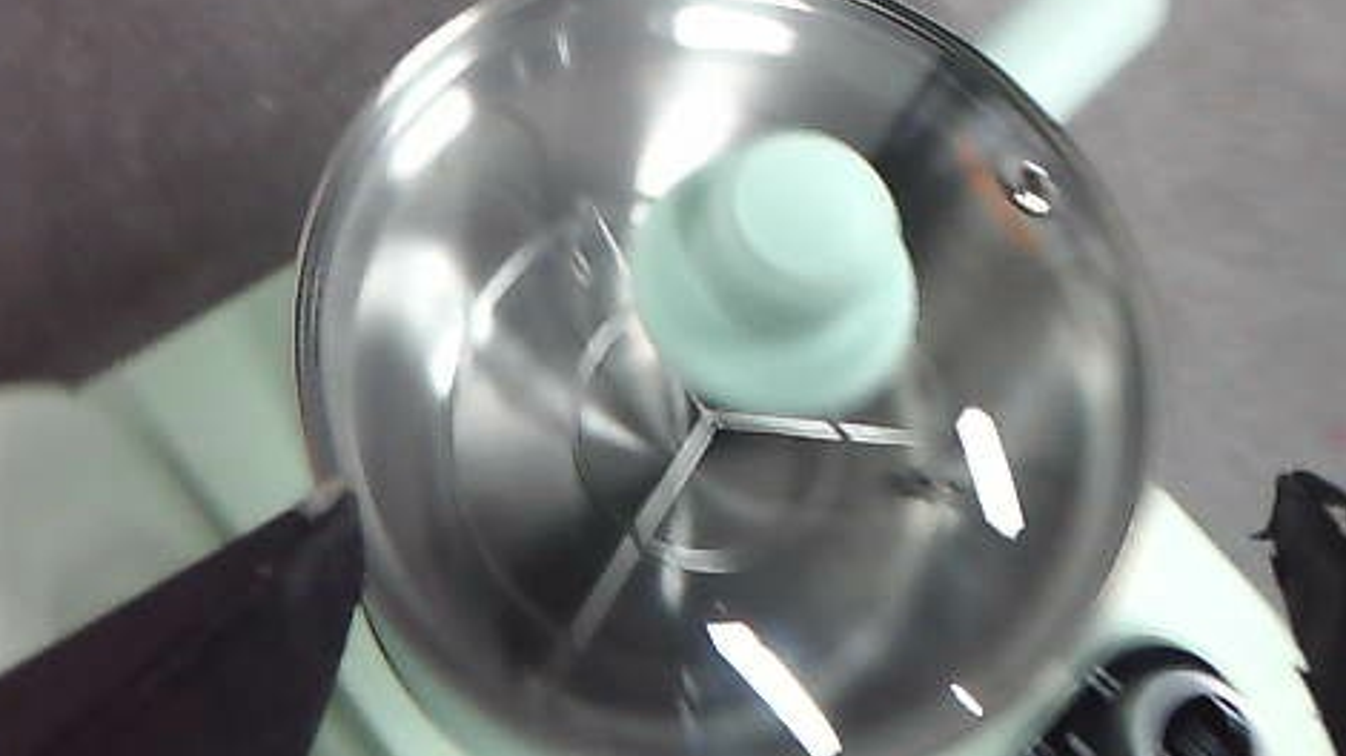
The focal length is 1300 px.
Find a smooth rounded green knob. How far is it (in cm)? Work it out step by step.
Pixel: (777, 304)
Edges: (716, 159), (842, 410)
Size in the image = √((842 − 716)² + (410 − 159)²) = 281 px
Real size ≈ 4.6 cm
Depth = focal length × real size / size in the image = 1300 × 4.6 / 281 = 21.3 cm
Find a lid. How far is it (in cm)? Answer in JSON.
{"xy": [720, 333], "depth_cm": 20.9}
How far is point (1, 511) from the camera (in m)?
0.25
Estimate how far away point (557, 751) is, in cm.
19.6
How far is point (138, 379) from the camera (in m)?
0.28
